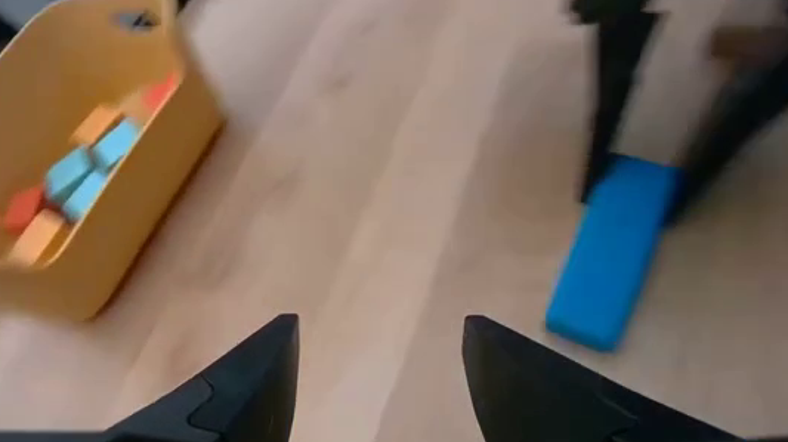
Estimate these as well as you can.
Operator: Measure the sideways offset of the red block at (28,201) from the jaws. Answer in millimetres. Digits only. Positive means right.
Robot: -212
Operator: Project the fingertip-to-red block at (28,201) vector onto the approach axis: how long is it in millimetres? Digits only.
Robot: 207
